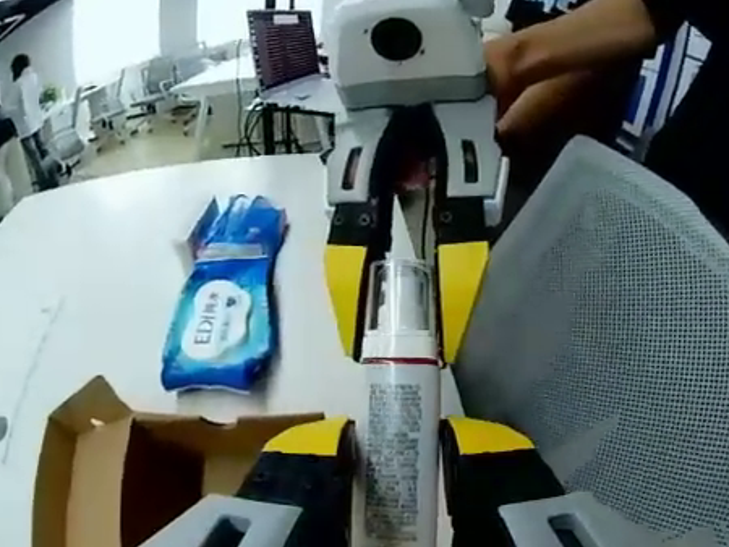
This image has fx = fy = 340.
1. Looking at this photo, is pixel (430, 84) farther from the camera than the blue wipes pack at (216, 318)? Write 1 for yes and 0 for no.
0
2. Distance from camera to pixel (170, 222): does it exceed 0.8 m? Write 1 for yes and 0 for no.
0
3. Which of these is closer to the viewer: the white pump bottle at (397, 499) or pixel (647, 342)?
The white pump bottle at (397, 499).
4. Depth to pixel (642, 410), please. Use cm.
16.8 cm.
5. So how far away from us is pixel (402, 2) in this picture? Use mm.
111 mm.
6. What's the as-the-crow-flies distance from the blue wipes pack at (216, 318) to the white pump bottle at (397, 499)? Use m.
0.310 m.
